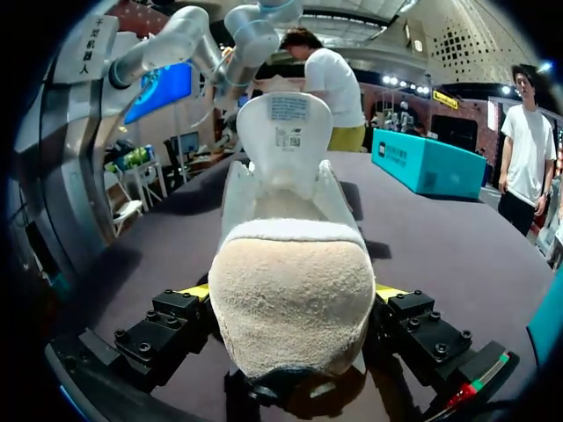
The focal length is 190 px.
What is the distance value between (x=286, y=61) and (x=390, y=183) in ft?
23.26

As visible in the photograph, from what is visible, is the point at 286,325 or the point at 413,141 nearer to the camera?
the point at 286,325

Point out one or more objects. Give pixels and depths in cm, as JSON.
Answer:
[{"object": "tongue", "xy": [286, 122], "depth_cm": 13.3}]

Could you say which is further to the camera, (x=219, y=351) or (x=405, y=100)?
(x=405, y=100)

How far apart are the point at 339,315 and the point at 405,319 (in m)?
0.03

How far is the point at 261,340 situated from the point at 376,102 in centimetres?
676.5

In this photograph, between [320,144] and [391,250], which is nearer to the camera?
[320,144]

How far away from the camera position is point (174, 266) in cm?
19.2

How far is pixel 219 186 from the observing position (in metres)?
0.44

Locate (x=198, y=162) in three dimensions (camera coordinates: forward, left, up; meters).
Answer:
(2.348, 1.376, 0.782)

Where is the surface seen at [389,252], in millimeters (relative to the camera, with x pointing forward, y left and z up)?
(216, -124, -47)

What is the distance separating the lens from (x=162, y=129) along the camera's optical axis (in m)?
2.20

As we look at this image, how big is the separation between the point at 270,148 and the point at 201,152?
3664mm

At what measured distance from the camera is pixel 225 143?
4.18 metres

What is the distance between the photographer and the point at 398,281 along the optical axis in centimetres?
17.1

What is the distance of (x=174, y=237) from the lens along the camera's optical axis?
9.68 inches

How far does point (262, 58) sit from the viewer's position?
33.8 cm

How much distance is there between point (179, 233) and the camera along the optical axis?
0.843 ft
